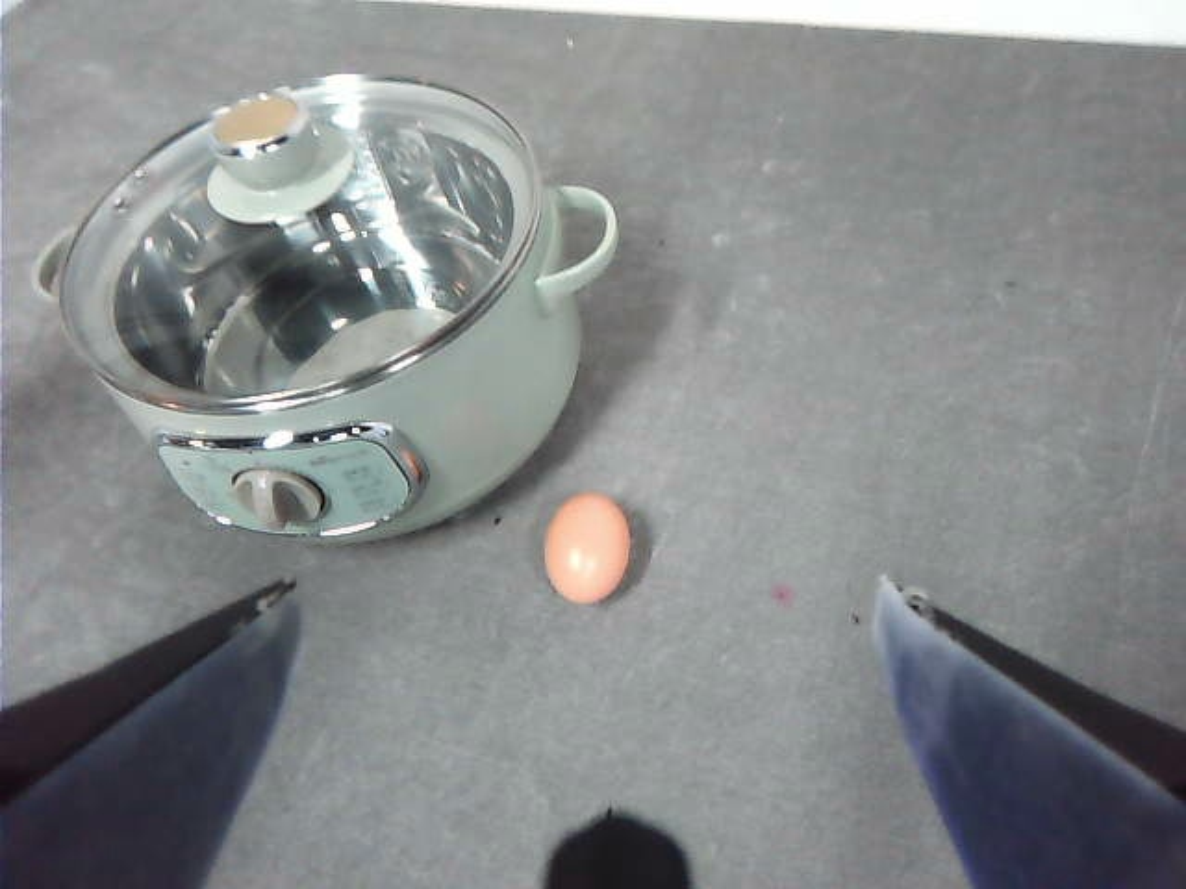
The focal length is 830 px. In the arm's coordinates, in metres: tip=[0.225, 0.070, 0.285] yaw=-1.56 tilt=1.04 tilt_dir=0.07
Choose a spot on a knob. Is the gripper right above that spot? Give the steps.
Knob: at (282, 499)
Where the gripper would land: below the image
Error right in the image ≈ -0.163 m
Error up in the image ≈ 0.152 m
Image right, in the arm's axes = (cos(yaw), sin(yaw)) = (cos(-1.56), sin(-1.56)) = (0.011, -1.000)
Image up, in the arm's axes = (-sin(yaw), cos(yaw)) = (1.000, 0.011)
Move = error right × image right + error up × image up = -0.163 × (0.011, -1.000) + 0.152 × (1.000, 0.011) = (0.150, 0.165) m
Target = tip + move = (0.225, 0.070) + (0.150, 0.165) = (0.375, 0.235) m
Distance to move = √(0.150² + 0.165²) = 0.223 m
Lined up (within 0.02 m)? 0.223 ≥ 0.02, so no
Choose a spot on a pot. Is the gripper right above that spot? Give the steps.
Pot: at (319, 295)
Where the gripper would land: below the image
Error right in the image ≈ -0.199 m
Error up in the image ≈ 0.329 m
Image right, in the arm's axes = (cos(yaw), sin(yaw)) = (cos(-1.56), sin(-1.56)) = (0.011, -1.000)
Image up, in the arm's axes = (-sin(yaw), cos(yaw)) = (1.000, 0.011)
Move = error right × image right + error up × image up = -0.199 × (0.011, -1.000) + 0.329 × (1.000, 0.011) = (0.327, 0.203) m
Target = tip + move = (0.225, 0.070) + (0.327, 0.203) = (0.552, 0.273) m
Distance to move = √(0.327² + 0.203²) = 0.385 m
Lined up (within 0.02 m)? 0.385 ≥ 0.02, so no
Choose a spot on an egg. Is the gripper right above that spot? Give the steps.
Egg: at (586, 545)
Where the gripper would land: below the image
Error right in the image ≈ -0.030 m
Error up in the image ≈ 0.150 m
Image right, in the arm's axes = (cos(yaw), sin(yaw)) = (cos(-1.56), sin(-1.56)) = (0.011, -1.000)
Image up, in the arm's axes = (-sin(yaw), cos(yaw)) = (1.000, 0.011)
Move = error right × image right + error up × image up = -0.030 × (0.011, -1.000) + 0.150 × (1.000, 0.011) = (0.150, 0.032) m
Target = tip + move = (0.225, 0.070) + (0.150, 0.032) = (0.375, 0.102) m
Distance to move = √(0.150² + 0.032²) = 0.153 m
Lined up (within 0.02 m)? 0.153 ≥ 0.02, so no
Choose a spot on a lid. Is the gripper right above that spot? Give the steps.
Lid: at (310, 239)
Where the gripper would land: below the image
Error right in the image ≈ -0.193 m
Error up in the image ≈ 0.337 m
Image right, in the arm's axes = (cos(yaw), sin(yaw)) = (cos(-1.56), sin(-1.56)) = (0.011, -1.000)
Image up, in the arm's axes = (-sin(yaw), cos(yaw)) = (1.000, 0.011)
Move = error right × image right + error up × image up = -0.193 × (0.011, -1.000) + 0.337 × (1.000, 0.011) = (0.335, 0.197) m
Target = tip + move = (0.225, 0.070) + (0.335, 0.197) = (0.560, 0.267) m
Distance to move = √(0.335² + 0.197²) = 0.389 m
Lined up (within 0.02 m)? 0.389 ≥ 0.02, so no
